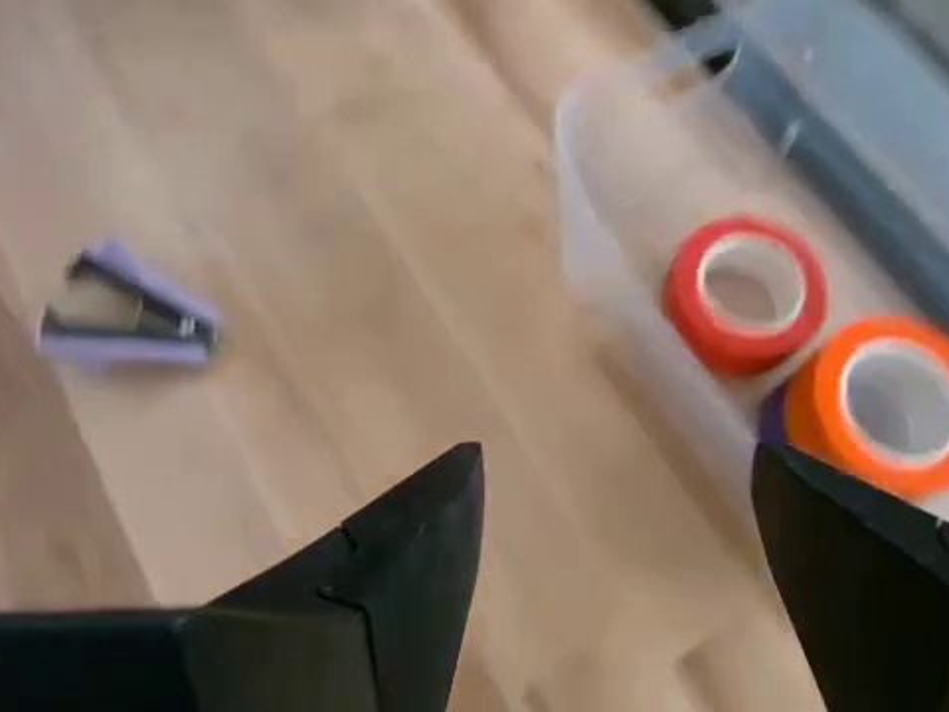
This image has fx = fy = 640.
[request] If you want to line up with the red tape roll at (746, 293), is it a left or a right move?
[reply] right
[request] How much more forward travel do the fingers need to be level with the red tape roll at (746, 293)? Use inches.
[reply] 6 inches
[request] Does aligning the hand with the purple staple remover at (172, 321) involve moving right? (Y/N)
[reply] N
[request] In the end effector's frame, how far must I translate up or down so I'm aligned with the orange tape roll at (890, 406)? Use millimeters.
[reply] down 37 millimeters
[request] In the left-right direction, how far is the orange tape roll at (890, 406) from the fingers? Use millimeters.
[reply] right 101 millimeters
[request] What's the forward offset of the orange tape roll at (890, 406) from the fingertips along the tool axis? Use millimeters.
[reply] 104 millimeters
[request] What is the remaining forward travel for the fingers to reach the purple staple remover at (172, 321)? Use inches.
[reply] 5 inches
